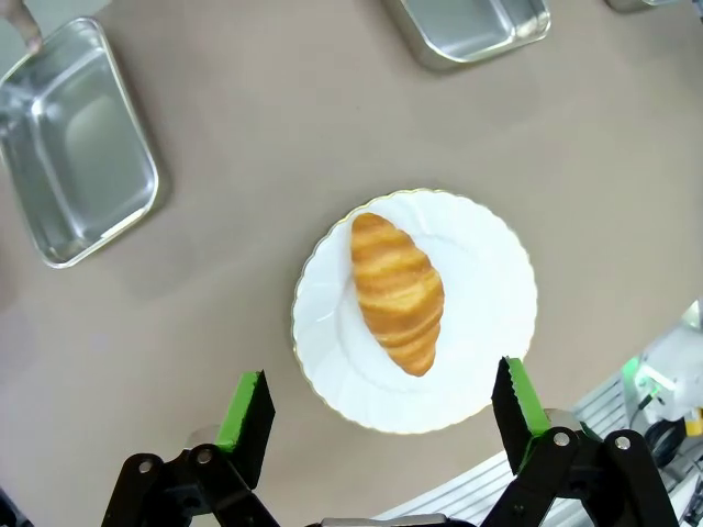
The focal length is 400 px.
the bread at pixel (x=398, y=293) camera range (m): 0.294
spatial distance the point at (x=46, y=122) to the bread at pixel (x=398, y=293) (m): 0.355
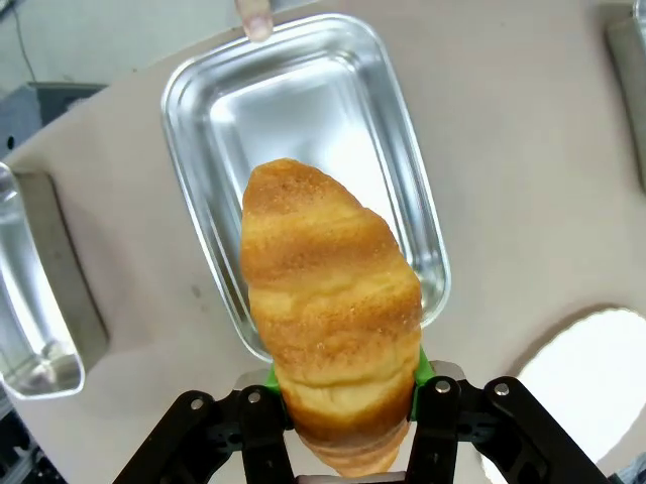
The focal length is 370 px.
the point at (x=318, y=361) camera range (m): 0.100
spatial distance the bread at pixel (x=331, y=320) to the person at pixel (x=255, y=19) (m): 0.158
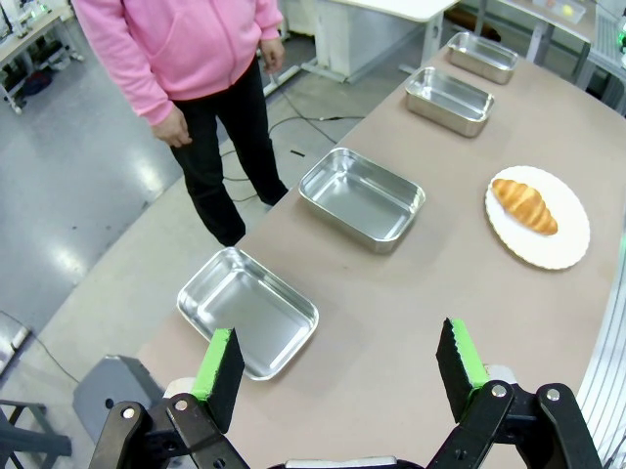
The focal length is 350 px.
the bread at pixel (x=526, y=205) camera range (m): 0.529
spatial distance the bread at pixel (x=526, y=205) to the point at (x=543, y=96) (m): 0.457
